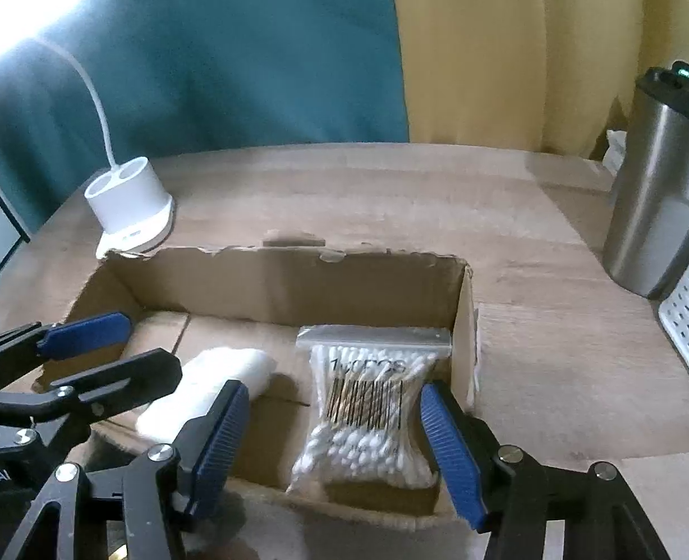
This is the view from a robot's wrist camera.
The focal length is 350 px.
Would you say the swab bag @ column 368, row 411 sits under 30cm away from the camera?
yes
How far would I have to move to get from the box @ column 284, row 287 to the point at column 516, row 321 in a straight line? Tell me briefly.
Close to 15.6cm.
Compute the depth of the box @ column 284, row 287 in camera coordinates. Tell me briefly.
It's roughly 20.6cm from the lens.
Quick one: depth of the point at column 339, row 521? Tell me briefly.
Depth: 14.9cm.
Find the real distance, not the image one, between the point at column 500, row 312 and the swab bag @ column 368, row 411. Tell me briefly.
12.5cm or so.
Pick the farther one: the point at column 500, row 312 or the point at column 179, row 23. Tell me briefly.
I'd go with the point at column 179, row 23.
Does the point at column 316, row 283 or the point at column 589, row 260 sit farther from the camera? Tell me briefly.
Looks like the point at column 589, row 260.
